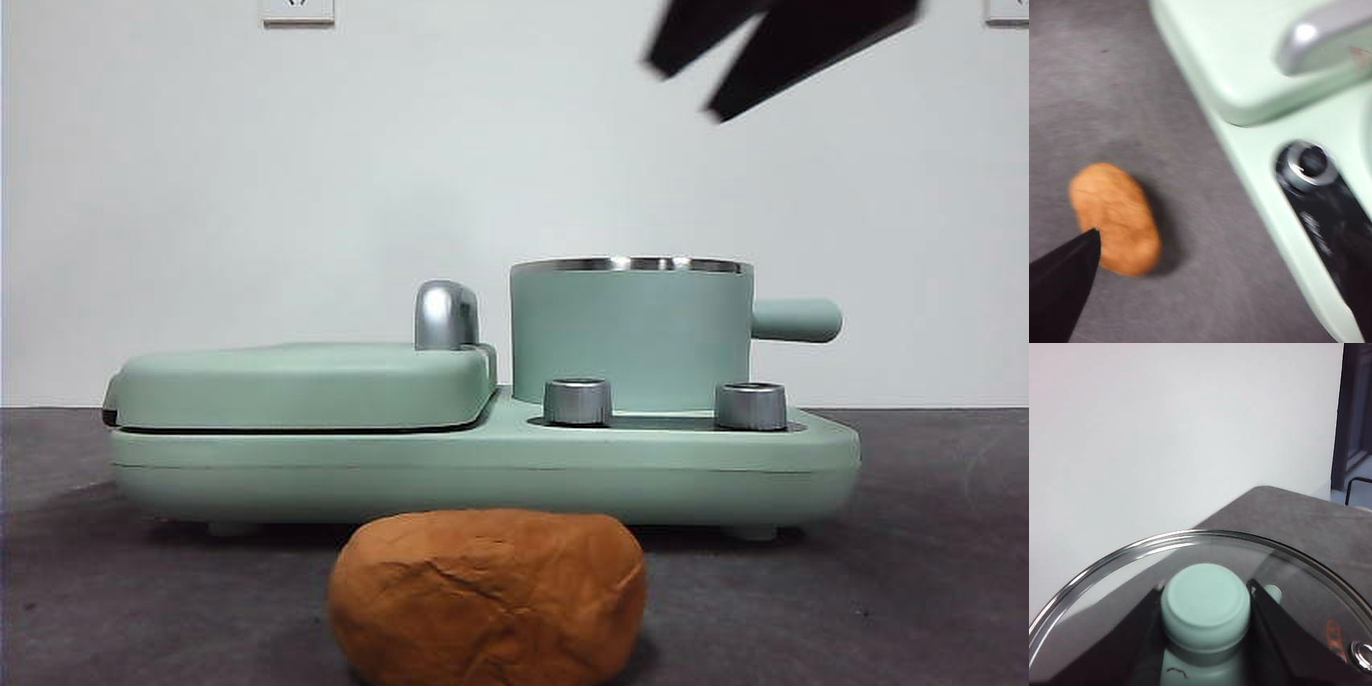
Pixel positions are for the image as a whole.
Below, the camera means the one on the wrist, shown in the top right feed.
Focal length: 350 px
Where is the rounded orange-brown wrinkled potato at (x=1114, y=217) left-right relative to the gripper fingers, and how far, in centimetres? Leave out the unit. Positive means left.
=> +7.3
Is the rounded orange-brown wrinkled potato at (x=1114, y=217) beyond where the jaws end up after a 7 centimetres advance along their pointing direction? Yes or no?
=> Yes
